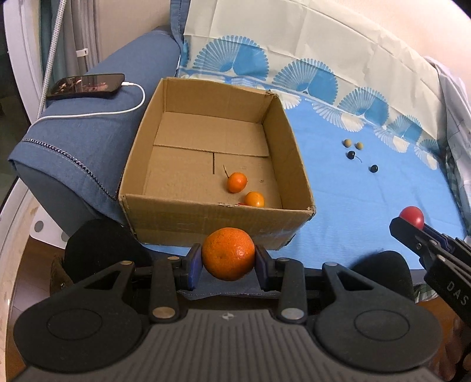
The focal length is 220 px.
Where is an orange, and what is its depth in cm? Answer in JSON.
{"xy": [228, 251], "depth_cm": 12.7}
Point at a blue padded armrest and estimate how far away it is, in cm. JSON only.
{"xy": [82, 153], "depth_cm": 27.1}
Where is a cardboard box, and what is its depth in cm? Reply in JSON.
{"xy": [198, 126], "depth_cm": 51.6}
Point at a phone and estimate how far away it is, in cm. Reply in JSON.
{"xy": [92, 85], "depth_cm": 31.9}
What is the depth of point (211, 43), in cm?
63.2
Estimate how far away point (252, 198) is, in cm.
38.9
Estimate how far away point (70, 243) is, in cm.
26.7
